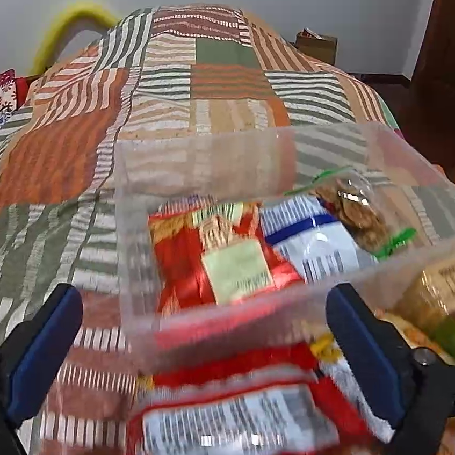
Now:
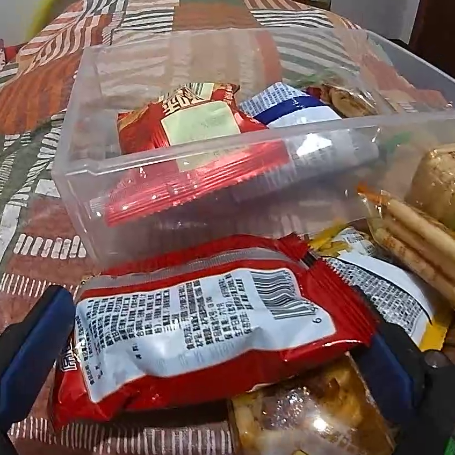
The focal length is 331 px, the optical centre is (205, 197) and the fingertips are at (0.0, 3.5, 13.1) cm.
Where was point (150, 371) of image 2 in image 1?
out of view
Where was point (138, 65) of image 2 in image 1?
[161, 146]
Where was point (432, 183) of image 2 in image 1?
[420, 301]
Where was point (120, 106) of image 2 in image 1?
[145, 192]
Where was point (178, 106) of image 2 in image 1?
[215, 242]
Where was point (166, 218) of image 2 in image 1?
[206, 342]
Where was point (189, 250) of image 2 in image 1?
[227, 360]
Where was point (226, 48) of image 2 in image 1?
[246, 131]
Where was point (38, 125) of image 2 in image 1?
[65, 205]
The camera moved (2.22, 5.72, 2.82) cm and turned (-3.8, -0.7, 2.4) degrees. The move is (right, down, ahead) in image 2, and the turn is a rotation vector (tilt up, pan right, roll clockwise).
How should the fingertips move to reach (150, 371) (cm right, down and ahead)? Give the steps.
Match in image 1: out of view, so can't triangulate
Depth ≈ 8.7 cm
Right of the camera ≈ -1.6 cm
Down from the camera ≈ 5.1 cm
Offset = (right, down, depth) - fingertips = (-1.6, 5.1, 8.7) - (0.0, 3.5, 13.1) = (-1.6, 1.6, -4.4) cm
Would the fingertips close on that exact spot? maybe
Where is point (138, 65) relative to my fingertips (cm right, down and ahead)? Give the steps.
Match in image 1: (161, 146)
Lens distortion: too large to triangulate
Depth ≈ 25.4 cm
Right of the camera ≈ -5.5 cm
Down from the camera ≈ -10.9 cm
Offset = (right, down, depth) - fingertips = (-5.5, -10.9, 25.4) - (0.0, 3.5, 13.1) = (-5.5, -14.4, 12.3) cm
Would the fingertips close on that exact spot? no
